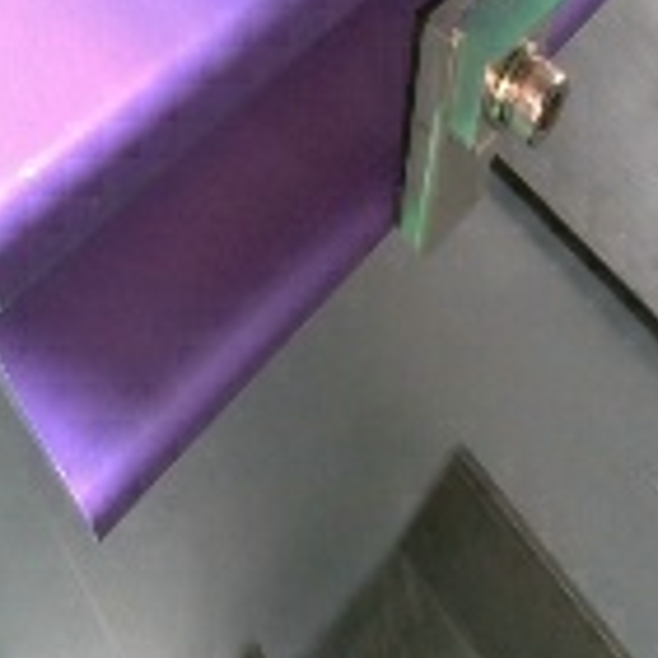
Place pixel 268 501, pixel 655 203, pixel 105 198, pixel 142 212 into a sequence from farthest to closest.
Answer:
pixel 655 203 → pixel 268 501 → pixel 142 212 → pixel 105 198

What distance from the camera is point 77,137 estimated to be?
84 mm

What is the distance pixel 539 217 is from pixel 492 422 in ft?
0.310

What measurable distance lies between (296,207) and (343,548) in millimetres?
186

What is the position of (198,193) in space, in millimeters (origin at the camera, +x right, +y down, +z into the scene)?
(-21, -16, 117)

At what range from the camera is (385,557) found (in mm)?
291

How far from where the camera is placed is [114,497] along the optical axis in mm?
124

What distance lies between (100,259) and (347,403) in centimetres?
21.9

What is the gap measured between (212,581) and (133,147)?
22.1cm

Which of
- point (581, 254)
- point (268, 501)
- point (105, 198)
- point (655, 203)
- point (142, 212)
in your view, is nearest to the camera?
point (105, 198)

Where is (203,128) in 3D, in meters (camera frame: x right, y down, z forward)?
(-0.017, -0.020, 0.095)

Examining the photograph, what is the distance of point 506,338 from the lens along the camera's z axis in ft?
1.123

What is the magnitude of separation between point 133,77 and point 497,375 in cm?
26.8

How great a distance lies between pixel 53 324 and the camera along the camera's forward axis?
112 mm

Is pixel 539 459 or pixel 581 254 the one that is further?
pixel 581 254

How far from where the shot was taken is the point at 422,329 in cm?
34.1

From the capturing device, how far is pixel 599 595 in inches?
11.68

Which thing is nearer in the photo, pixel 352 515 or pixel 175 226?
pixel 175 226

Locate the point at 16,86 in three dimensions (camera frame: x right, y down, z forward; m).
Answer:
(-0.038, -0.022, 0.087)

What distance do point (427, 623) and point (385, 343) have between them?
0.097m

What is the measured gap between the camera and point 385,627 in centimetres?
27.9

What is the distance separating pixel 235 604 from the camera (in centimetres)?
28.6

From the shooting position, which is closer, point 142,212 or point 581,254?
point 142,212
